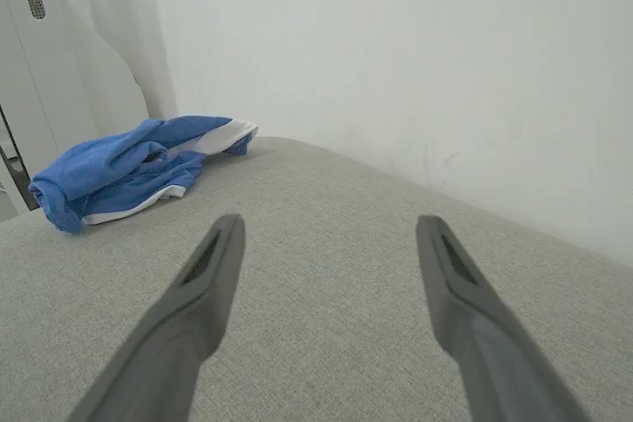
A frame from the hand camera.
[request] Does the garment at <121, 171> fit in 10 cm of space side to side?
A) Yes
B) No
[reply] A) Yes
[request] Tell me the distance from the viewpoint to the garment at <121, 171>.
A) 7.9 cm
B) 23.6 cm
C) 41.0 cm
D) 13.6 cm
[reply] C) 41.0 cm
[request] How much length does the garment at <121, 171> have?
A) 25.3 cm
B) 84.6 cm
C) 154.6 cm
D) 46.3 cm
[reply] A) 25.3 cm
